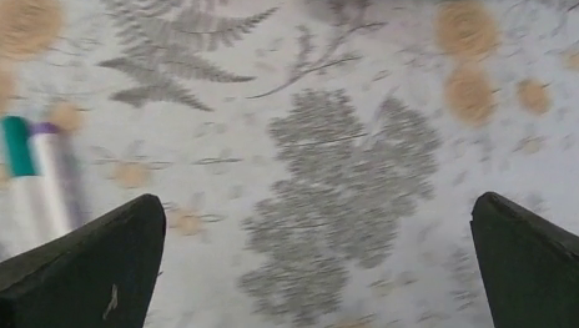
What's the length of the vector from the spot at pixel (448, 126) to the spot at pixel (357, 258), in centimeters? 8.8 cm
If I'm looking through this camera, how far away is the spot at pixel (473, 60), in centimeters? 29.9 cm
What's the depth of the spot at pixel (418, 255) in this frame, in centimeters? 27.1 cm
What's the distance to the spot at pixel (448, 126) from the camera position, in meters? 0.288 m
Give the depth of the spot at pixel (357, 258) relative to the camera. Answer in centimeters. 26.8 cm
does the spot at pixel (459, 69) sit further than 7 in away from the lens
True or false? true
